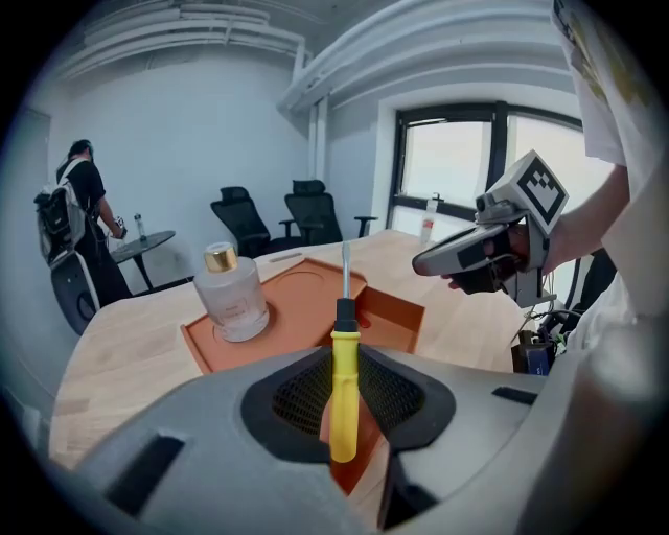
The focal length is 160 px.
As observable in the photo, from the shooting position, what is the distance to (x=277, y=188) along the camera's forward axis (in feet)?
5.67

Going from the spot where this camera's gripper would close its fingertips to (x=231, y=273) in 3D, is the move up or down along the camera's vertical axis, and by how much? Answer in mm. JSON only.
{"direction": "up", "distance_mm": 49}

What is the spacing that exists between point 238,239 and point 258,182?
2.711 ft

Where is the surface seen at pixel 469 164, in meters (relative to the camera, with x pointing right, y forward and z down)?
(1.013, 0.879, -0.803)

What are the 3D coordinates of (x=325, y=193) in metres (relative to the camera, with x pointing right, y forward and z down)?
(-0.135, 1.515, -0.757)

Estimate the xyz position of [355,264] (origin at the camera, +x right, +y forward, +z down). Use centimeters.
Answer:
(5.1, 47.4, -0.9)

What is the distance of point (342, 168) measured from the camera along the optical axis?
5.016 feet

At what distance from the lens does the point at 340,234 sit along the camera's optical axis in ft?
5.10

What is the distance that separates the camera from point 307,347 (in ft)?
0.48

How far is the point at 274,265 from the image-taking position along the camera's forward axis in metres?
0.45

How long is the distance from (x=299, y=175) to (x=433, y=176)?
1.53 metres

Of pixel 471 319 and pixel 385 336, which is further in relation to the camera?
pixel 471 319

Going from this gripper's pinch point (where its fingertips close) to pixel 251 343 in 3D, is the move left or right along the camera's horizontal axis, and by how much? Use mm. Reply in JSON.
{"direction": "left", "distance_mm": 99}

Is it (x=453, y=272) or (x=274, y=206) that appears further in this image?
(x=274, y=206)

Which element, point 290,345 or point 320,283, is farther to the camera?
point 320,283

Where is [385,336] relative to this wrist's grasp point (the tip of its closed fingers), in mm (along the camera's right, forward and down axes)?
(66, 125, 57)

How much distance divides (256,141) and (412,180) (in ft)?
5.59

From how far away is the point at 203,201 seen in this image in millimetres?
1298

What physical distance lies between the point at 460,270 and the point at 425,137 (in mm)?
1604

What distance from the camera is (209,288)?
112 mm

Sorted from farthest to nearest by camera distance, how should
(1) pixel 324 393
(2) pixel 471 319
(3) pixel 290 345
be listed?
1. (2) pixel 471 319
2. (3) pixel 290 345
3. (1) pixel 324 393

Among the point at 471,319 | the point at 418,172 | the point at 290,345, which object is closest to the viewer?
the point at 290,345

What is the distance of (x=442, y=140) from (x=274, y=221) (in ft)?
6.48

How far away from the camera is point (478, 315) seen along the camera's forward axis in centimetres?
27.2

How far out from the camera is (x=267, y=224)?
6.036ft

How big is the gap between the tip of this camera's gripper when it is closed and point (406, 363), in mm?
47

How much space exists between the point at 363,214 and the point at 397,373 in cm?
156.6
